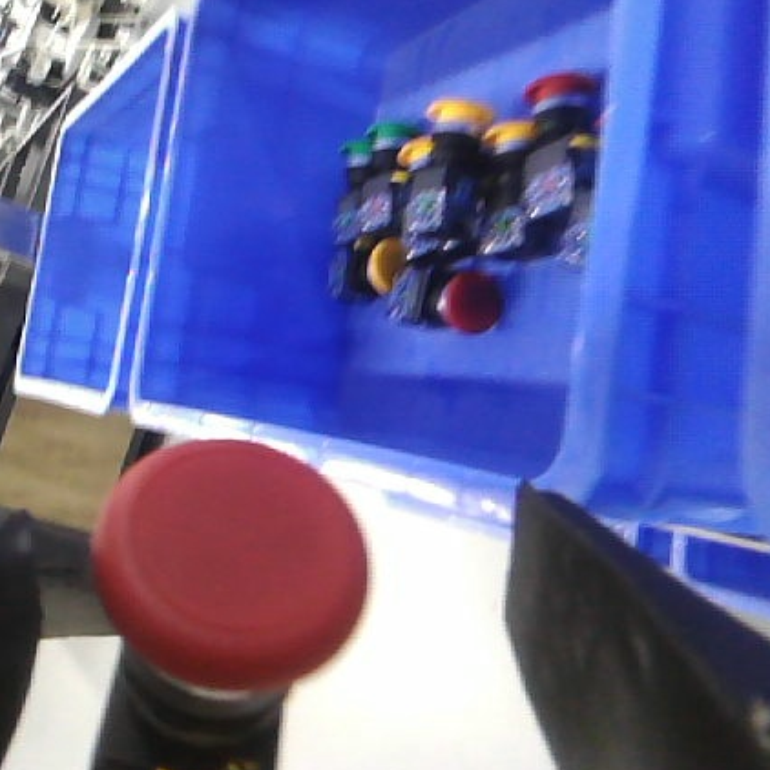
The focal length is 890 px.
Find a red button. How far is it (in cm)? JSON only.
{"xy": [228, 551], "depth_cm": 12.1}
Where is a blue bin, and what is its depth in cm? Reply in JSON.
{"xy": [99, 216], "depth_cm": 102.6}
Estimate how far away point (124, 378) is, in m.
0.655
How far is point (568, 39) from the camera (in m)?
0.501
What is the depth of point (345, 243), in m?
0.643
